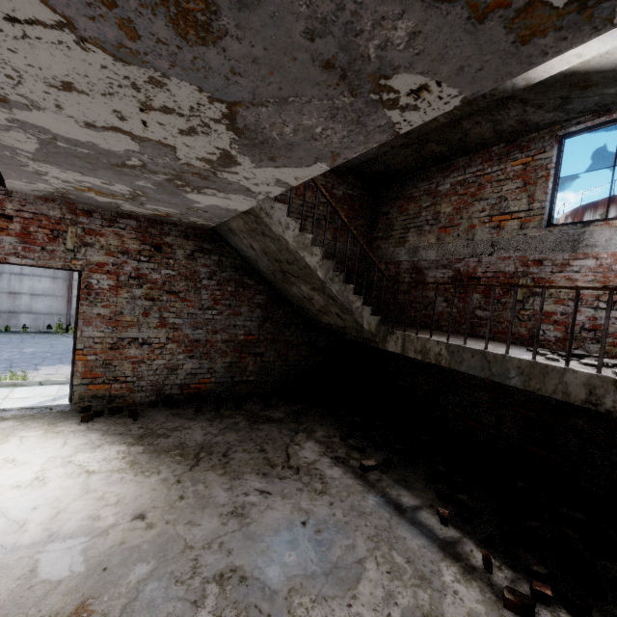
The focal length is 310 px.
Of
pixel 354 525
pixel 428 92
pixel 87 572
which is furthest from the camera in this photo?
pixel 354 525

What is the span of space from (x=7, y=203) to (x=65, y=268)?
41.3 inches

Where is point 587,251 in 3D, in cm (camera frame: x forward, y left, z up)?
(415, -376, 77)

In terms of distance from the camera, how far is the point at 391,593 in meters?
2.39

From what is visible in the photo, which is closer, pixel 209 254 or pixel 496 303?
pixel 496 303

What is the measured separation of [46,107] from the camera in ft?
6.30

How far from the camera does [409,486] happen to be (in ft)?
12.6

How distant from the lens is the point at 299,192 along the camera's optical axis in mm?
6570

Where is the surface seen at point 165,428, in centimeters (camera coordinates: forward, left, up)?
(461, 214, -179)

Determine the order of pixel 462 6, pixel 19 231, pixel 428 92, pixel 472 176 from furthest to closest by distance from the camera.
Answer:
pixel 472 176, pixel 19 231, pixel 428 92, pixel 462 6

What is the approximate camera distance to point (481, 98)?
3.99m

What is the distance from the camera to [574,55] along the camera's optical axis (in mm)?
3191

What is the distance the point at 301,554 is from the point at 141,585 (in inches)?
48.3

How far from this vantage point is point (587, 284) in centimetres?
413

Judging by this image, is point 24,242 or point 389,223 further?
point 389,223

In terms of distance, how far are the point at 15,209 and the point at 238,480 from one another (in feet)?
15.6

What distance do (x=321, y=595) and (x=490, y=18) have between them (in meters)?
3.41

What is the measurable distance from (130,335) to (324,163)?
14.9ft

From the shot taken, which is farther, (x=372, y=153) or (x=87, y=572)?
(x=372, y=153)

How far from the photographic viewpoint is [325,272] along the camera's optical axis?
4.23 m

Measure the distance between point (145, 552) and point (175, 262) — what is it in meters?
4.18

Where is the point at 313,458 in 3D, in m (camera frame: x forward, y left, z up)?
(4.23, -0.07, -2.06)

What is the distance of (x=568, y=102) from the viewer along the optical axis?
4051 millimetres
